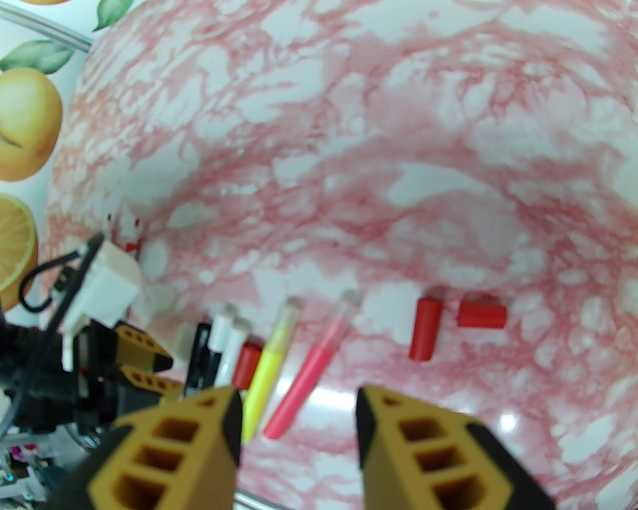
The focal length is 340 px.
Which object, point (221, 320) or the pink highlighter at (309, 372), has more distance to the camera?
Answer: Point (221, 320)
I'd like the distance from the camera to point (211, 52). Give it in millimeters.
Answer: 318mm
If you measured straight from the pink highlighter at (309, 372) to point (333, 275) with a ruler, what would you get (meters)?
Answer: 0.069m
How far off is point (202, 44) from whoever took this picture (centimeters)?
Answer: 32.9cm
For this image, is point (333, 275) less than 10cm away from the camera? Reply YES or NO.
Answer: NO
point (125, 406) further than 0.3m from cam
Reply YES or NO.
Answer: NO
